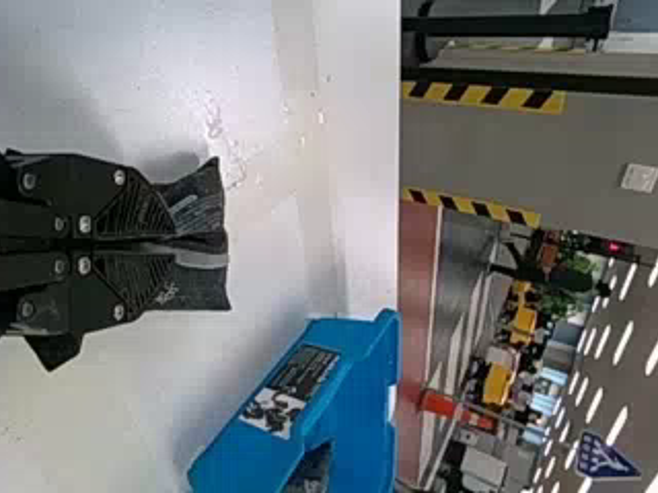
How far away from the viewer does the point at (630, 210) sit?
Approx. 84.3 inches.

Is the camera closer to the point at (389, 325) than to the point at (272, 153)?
Nope.

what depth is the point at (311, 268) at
Approx. 16.2 inches.

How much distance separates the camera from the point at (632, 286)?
Approx. 346.3 inches.

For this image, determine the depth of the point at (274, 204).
Approx. 13.1 inches.

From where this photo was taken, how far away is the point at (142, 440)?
Approx. 10.4 inches.

